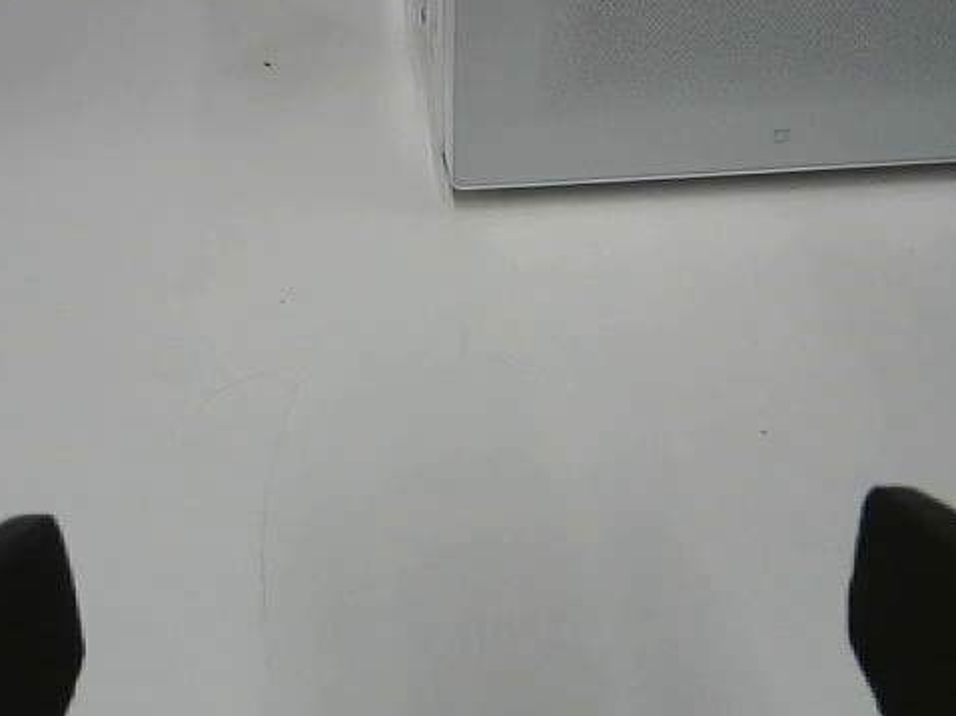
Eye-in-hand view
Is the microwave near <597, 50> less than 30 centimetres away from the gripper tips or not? no
